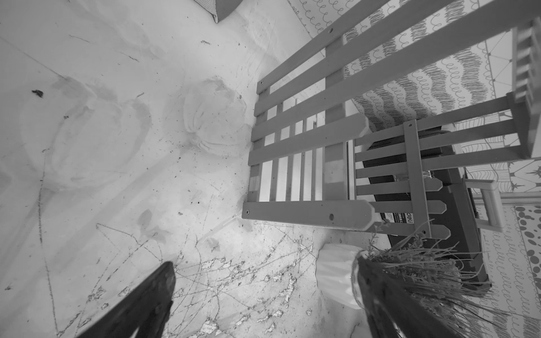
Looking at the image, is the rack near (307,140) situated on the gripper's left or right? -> The answer is right.
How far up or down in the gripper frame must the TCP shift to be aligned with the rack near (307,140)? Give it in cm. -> Just 1.9 centimeters up.
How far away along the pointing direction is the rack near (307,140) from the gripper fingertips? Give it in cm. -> 12.8 centimeters in the pointing direction.
